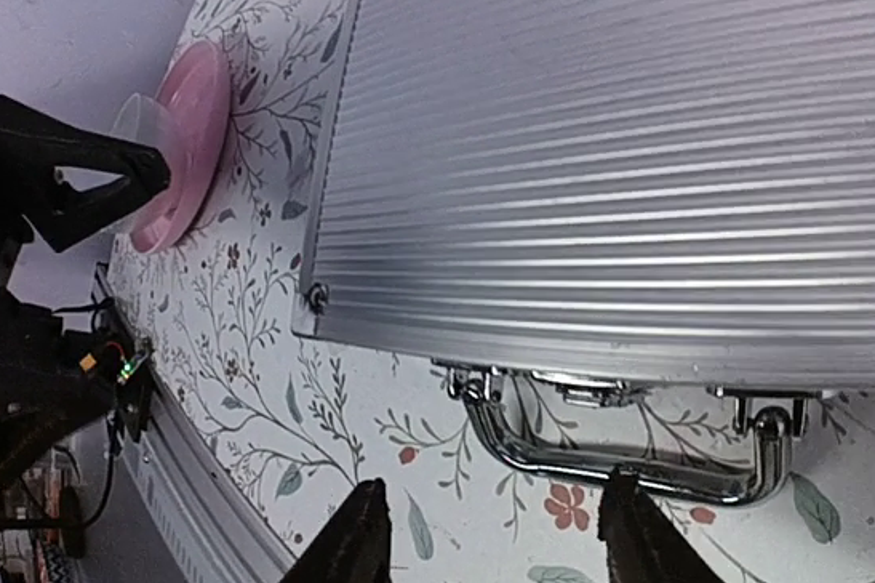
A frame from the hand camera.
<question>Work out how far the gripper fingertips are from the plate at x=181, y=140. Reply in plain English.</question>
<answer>Looks like 41.0 cm.</answer>
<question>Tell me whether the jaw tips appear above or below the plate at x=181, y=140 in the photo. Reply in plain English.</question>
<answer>The jaw tips appear below the plate at x=181, y=140 in the photo.</answer>
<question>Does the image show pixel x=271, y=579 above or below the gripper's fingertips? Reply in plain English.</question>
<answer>In the image, pixel x=271, y=579 is below the gripper's fingertips.</answer>
